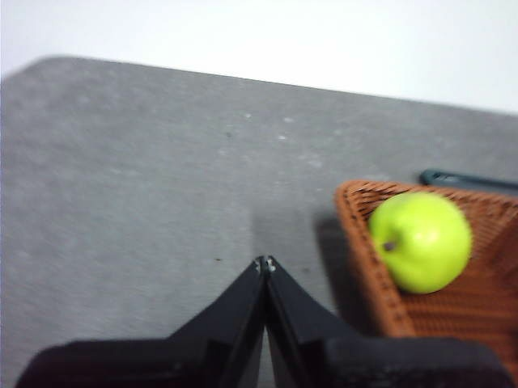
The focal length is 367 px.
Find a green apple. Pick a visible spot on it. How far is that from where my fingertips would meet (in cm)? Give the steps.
Where the fingertips would meet: at (268, 282), depth ≈ 12.3 cm
Green apple: at (421, 242), depth ≈ 24.4 cm
Forward = object depth - fingertip depth = 24.4 - 12.3 = 12.1 cm
Right of the fingertips ≈ 10.2 cm
Down from the fingertips ≈ 0.2 cm
Total distance = √(forward² + right² + down²) = √(12.1² + 10.2² + 0.2²) = 15.8 cm
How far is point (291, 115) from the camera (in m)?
0.61
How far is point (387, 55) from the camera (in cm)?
73.8
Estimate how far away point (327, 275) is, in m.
0.31
